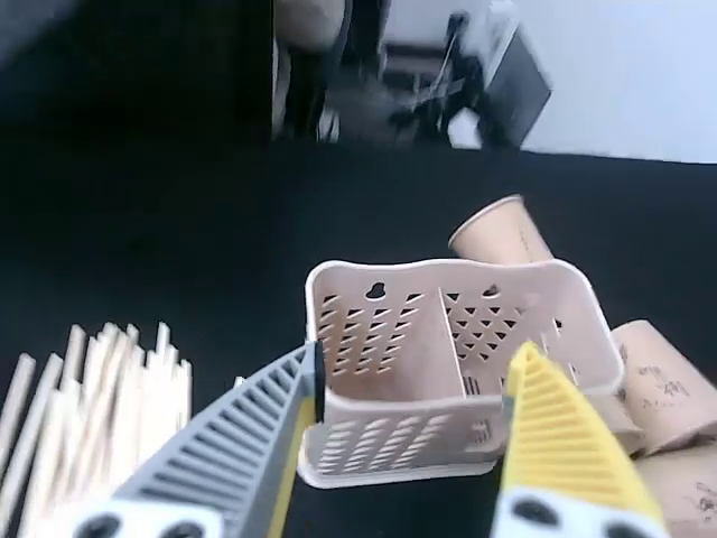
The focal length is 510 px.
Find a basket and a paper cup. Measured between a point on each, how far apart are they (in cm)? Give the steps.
Basket: pixel (419, 336), depth ~ 34.1 cm
Paper cup: pixel (670, 400), depth ~ 34.8 cm
Gap in the image plane ~ 17.8 cm
Depth gap = 34.8 - 34.1 = 0.7 cm
Straight-line distance = sqrt(gap in the image plane**2 + depth gap**2) = sqrt(17.8**2 + 0.7**2) = 17.8 cm
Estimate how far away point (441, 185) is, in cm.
52.6
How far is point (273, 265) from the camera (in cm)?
44.4
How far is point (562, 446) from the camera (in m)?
0.09
